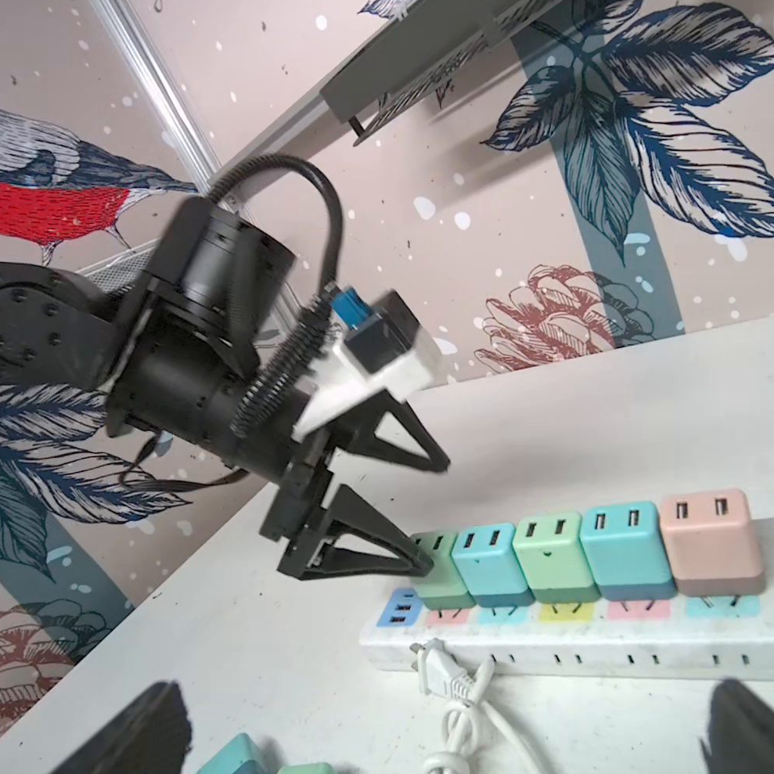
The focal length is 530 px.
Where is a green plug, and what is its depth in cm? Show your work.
Location: (442, 574)
Edge pixels: (428, 533), (447, 609)
Span in pixels = √((447 − 428)² + (609 − 533)²) = 78 px
Actual span ≈ 5.0 cm
Distance = focal length × actual span / span in pixels = 530 × 5.0 / 78 = 34.0 cm
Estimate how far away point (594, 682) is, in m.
0.301
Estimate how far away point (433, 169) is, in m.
0.713
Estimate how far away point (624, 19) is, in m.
0.527
